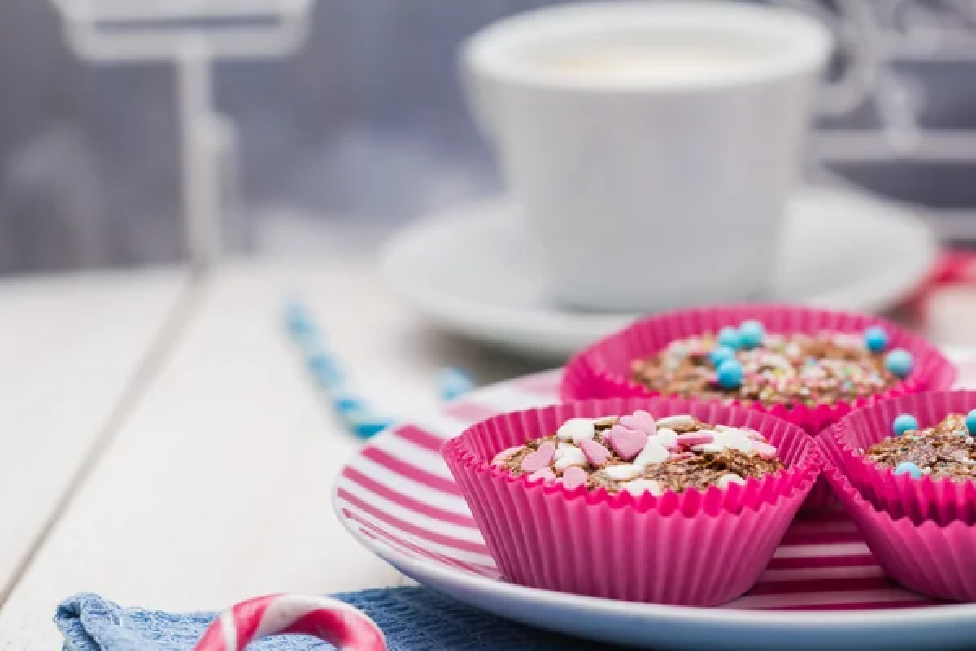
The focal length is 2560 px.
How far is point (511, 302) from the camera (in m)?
0.67
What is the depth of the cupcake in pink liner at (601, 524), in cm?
44.5
